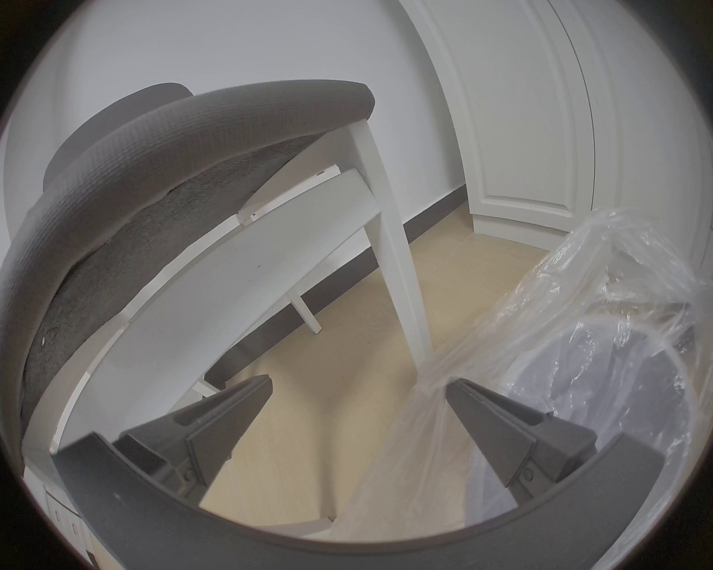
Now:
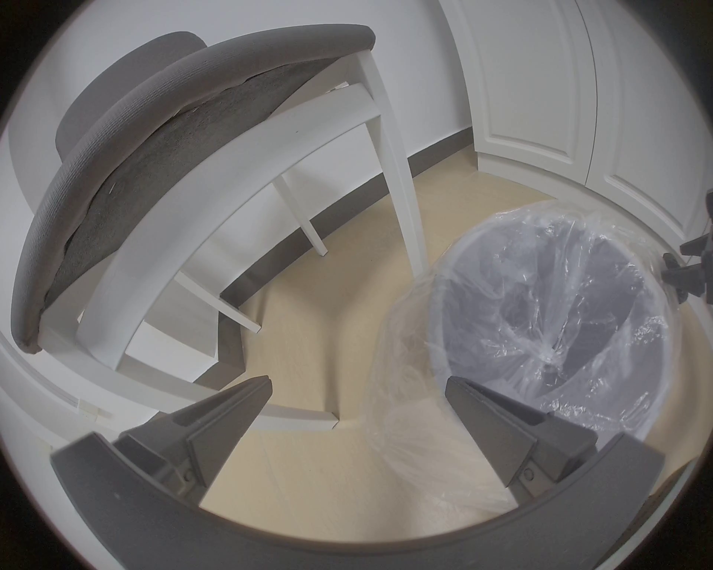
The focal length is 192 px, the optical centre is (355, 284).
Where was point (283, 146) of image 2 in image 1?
[234, 298]
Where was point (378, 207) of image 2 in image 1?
[373, 279]
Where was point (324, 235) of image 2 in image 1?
[317, 310]
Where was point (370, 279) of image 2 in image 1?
[368, 366]
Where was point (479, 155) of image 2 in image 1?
[475, 217]
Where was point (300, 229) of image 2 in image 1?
[291, 305]
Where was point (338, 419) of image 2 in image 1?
[333, 521]
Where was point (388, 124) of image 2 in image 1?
[388, 220]
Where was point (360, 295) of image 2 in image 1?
[357, 385]
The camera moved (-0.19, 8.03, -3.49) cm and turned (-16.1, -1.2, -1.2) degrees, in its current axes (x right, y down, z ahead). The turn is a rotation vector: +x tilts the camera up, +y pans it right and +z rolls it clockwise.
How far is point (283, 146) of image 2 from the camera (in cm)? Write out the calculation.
In image 1: (234, 298)
Lens distortion: too large to triangulate
Depth by eye ≈ 11.2 cm
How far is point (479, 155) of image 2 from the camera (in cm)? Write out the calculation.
In image 1: (475, 217)
Lens distortion: too large to triangulate
Depth by eye ≈ 55.9 cm
